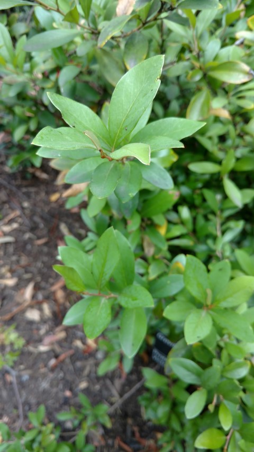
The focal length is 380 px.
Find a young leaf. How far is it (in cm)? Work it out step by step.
Position in the image: (134, 97)
Edges: (111, 144), (157, 55)
Apparent size = √((157 - 111)² + (144 - 55)²) = 100 px
Physical size ≈ 7.7 cm
Depth = focal length × physical size / apparent size = 380 × 7.7 / 100 = 29.3 cm
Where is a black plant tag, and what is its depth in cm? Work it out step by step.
Position in the image: (161, 348)
Edges: (159, 364), (162, 333)
Apparent size = √((162 - 159)² + (364 - 333)²) = 31 px
Physical size ≈ 4.6 cm
Depth = focal length × physical size / apparent size = 380 × 4.6 / 31 = 56.4 cm
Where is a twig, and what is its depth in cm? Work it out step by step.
Position in the image: (16, 394)
Edges: (6, 364), (20, 427)
Apparent size = √((20 - 6)² + (427 - 364)²) = 65 px
Physical size ≈ 11.5 cm
Depth = focal length × physical size / apparent size = 380 × 11.5 / 65 = 67.2 cm
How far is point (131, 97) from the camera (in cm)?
29.5
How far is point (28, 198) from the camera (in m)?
0.834
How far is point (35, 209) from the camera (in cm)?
82.6
